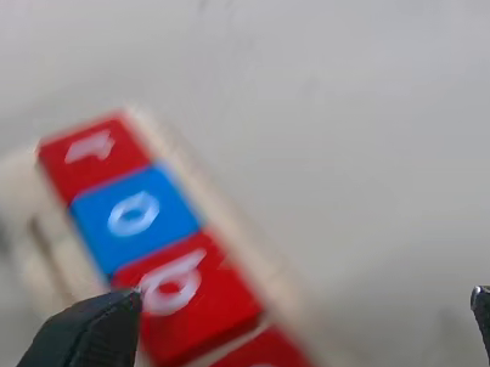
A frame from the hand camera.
Side to side, the width of the blue block is about 31mm.
Looking through the camera, the blue block is about 144mm away.
